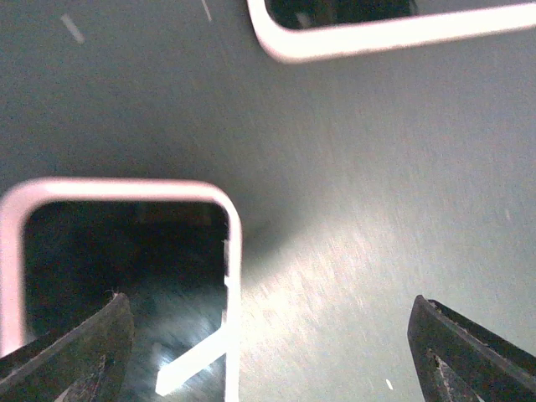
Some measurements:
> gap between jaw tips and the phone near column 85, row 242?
About 7 centimetres.
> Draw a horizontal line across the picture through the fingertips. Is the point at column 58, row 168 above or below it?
Above.
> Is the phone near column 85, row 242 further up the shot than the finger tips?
Yes.
